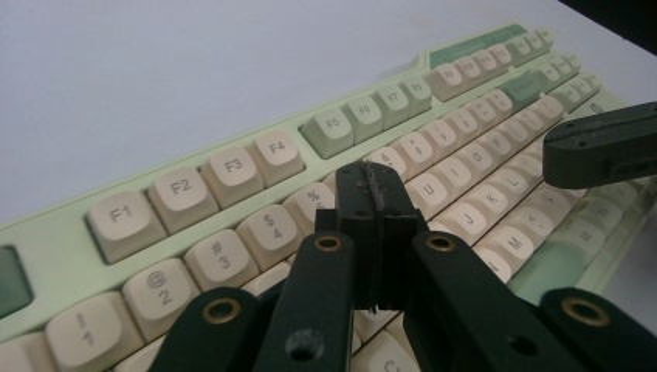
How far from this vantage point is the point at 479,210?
0.143m

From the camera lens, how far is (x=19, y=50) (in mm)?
184

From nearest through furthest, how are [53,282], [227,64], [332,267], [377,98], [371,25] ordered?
[332,267]
[53,282]
[377,98]
[227,64]
[371,25]

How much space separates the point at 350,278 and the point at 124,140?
0.497 feet

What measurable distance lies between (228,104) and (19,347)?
143 mm

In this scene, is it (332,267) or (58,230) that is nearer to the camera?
(332,267)

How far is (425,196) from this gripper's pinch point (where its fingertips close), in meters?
0.041

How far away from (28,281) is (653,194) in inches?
11.07

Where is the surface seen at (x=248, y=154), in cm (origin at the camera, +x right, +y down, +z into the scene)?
(-3.0, -1.2, 12.7)

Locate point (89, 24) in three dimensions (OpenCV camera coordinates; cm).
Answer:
(-15.0, -10.1, 20.8)

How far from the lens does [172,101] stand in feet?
0.609

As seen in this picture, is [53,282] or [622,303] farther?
[622,303]

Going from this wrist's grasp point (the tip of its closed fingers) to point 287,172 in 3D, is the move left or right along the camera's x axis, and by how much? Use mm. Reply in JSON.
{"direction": "left", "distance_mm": 26}

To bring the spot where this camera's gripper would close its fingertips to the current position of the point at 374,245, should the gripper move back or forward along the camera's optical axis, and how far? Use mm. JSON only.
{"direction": "back", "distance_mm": 33}

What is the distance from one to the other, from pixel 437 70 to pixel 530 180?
7.5 centimetres

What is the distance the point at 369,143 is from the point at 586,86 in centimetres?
17.9

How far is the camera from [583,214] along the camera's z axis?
158mm

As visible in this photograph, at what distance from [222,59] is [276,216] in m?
0.144

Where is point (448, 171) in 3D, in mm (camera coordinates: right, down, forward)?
(54, -7, 151)

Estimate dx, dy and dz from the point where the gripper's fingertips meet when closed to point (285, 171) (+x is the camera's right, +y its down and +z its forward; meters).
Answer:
(-0.026, -0.008, 0.019)

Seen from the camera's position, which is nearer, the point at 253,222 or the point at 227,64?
the point at 253,222

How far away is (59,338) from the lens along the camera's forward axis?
8.3cm

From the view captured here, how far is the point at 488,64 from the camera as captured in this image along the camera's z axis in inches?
8.04

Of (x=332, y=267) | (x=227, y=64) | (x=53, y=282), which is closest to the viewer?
(x=332, y=267)

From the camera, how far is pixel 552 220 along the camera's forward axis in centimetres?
15.1

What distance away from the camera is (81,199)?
0.359ft

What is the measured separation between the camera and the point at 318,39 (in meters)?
0.252
